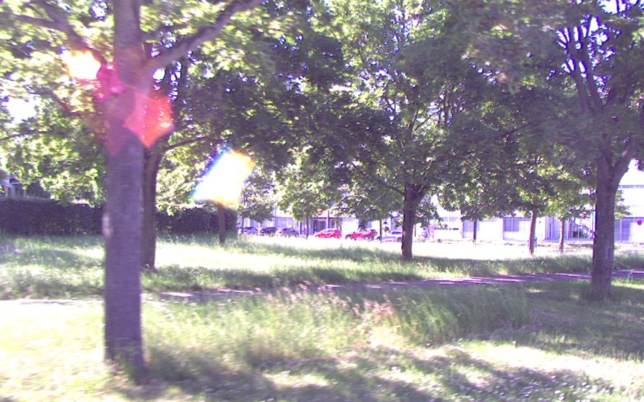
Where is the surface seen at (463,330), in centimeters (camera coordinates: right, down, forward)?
(177, 157, 772)

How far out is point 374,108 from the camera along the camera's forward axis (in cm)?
1478

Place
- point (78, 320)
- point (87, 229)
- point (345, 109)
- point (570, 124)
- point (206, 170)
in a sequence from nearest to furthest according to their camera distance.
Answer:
point (78, 320), point (570, 124), point (345, 109), point (206, 170), point (87, 229)

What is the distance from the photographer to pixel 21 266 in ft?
41.0

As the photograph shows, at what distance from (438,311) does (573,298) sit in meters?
5.31

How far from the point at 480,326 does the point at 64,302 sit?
5132 mm

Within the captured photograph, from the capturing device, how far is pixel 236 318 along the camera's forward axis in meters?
6.70

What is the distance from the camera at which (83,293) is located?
11784 millimetres

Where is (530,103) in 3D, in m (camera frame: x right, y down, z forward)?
(3.69, -1.65, 11.15)

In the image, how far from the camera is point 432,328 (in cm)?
757

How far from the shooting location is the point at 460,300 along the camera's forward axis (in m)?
9.29

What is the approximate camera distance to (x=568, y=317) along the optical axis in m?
9.10

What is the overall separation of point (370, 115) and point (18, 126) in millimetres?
8426

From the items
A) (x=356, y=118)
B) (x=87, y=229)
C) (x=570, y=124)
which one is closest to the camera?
(x=570, y=124)

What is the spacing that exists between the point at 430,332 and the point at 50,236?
28106 millimetres

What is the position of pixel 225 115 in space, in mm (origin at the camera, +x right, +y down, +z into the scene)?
(-1765, -1501, 11381)

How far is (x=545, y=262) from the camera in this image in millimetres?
21811

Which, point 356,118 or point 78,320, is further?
point 356,118

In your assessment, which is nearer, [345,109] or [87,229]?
[345,109]

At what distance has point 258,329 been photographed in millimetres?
6499

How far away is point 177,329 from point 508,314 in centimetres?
465

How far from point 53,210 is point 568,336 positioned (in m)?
29.2

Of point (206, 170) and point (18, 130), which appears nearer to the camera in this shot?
point (18, 130)
